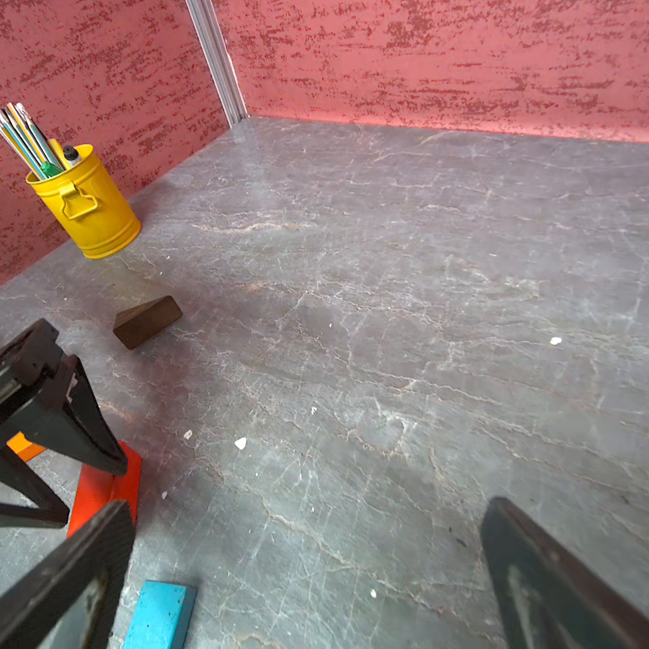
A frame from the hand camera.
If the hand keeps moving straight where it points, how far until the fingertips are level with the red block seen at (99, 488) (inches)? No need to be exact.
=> It's 4 in.
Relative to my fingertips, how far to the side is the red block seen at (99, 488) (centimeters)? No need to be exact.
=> Close to 14 cm left.
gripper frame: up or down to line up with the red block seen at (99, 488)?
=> Shift down.
